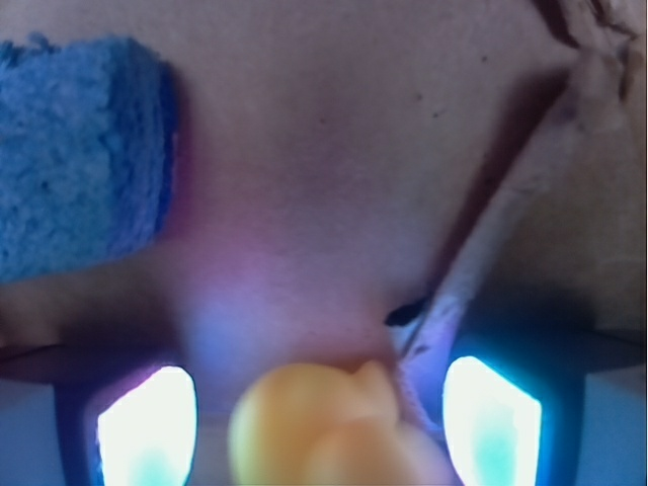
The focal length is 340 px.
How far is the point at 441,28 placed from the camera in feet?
0.133

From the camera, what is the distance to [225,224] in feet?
0.168

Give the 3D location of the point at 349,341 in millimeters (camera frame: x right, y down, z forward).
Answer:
(8, 17, 61)

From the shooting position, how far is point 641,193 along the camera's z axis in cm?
4.8

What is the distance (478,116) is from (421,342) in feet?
0.124

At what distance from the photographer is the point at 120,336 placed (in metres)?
0.060

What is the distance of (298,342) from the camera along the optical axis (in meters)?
0.061

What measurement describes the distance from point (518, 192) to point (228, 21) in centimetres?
4.5

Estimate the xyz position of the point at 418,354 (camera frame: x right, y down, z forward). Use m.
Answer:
(0.020, 0.019, 0.060)

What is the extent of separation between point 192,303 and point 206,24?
4.2 centimetres

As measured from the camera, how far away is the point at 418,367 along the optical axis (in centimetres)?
6.1

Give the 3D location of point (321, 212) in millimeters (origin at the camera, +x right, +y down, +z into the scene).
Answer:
(2, -5, 50)

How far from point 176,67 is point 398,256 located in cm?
4.2

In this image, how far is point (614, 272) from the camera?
0.177 feet

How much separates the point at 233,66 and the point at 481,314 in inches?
2.19

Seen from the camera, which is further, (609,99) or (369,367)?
(369,367)

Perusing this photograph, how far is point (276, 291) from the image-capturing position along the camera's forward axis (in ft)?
0.184

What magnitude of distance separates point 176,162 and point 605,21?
0.205ft

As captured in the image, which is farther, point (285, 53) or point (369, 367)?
point (369, 367)

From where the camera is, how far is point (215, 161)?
1.87 inches
